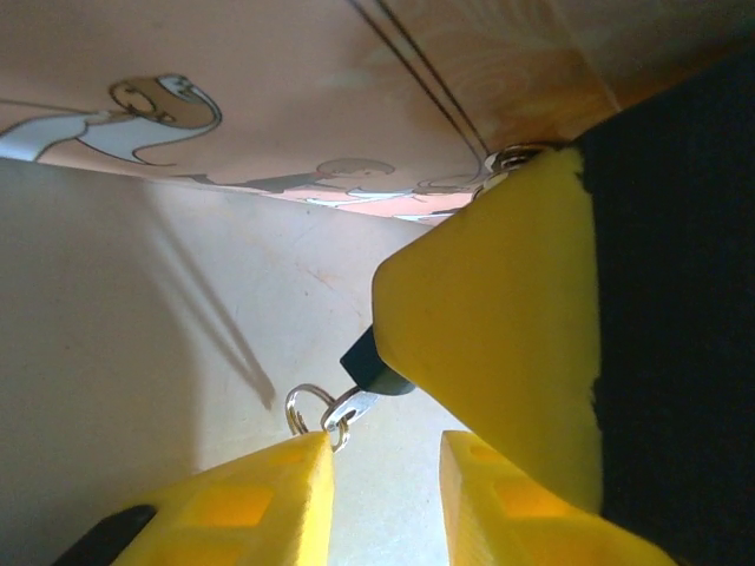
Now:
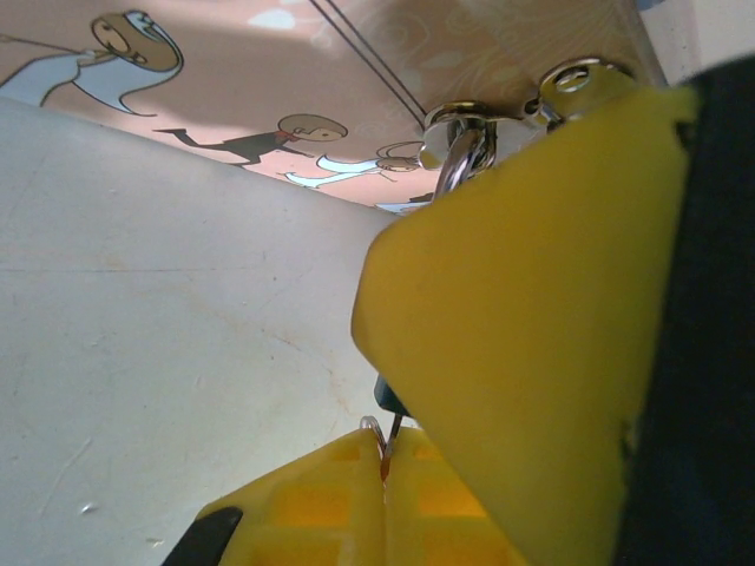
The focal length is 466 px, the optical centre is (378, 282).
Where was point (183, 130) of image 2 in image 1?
moved
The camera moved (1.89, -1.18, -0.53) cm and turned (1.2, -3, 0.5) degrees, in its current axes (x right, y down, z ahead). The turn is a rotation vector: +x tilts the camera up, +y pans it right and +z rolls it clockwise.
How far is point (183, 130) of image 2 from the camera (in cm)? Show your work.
Match in image 1: it moved, so can't triangulate
Depth ≈ 8.0 cm
